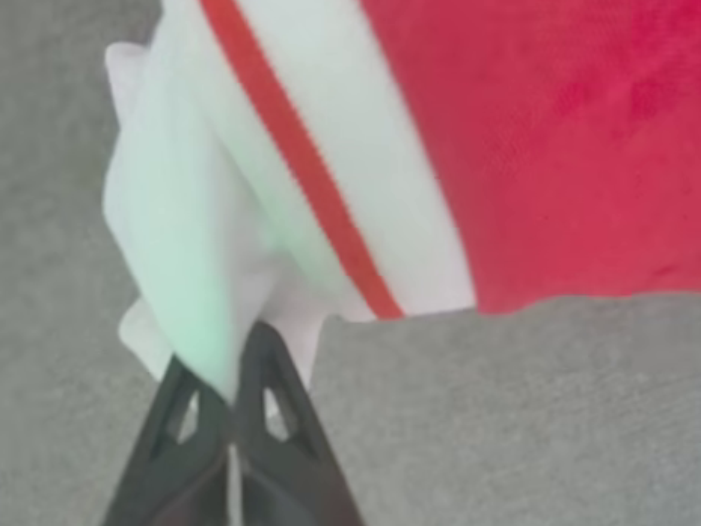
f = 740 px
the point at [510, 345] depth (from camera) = 199 mm
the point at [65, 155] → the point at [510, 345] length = 122 mm
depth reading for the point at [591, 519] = 228 mm
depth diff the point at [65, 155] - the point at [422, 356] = -27 mm
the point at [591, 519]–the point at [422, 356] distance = 76 mm
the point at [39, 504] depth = 209 mm
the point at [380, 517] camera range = 221 mm
